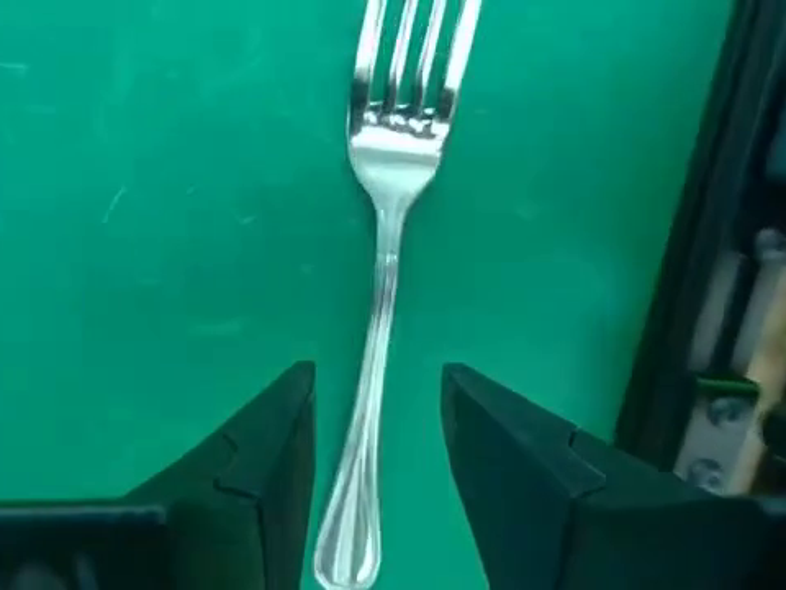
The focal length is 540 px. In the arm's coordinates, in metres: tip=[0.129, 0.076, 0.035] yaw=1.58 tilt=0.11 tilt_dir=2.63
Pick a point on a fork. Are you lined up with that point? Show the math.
Fork: pixel (387, 246)
Spot straight below the gripper: (372, 324)
Gap right in the picture ~ 0.003 m
Gap up in the picture ~ 0.022 m
Picture right, in the arm's axes = (cos(yaw), sin(yaw)) = (cos(1.58), sin(1.58)) = (-0.009, 1.000)
Picture up, in the arm's axes = (-sin(yaw), cos(yaw)) = (-1.000, -0.009)
Move = gap right * picture right + gap up * picture up = 0.003 * (-0.009, 1.000) + 0.022 * (-1.000, -0.009) = (-0.022, 0.003) m
Goal = tip + move = (0.129, 0.076) + (-0.022, 0.003) = (0.107, 0.079) m
Length of the move = sqrt((-0.022)**2 + 0.003**2) = 0.022 m
Lined up (within 0.02 m)? 0.022 >= 0.02, so no
